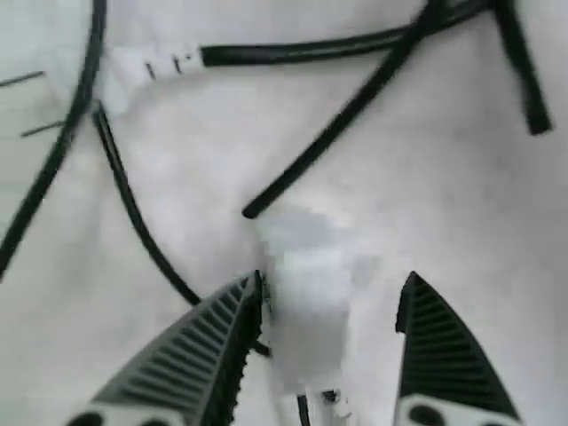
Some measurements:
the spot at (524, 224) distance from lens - 4.8 inches
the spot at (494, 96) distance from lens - 4.1 inches
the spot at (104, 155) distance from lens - 4.5 inches
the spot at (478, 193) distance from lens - 4.6 inches
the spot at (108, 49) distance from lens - 4.0 inches
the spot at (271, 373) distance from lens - 5.9 inches
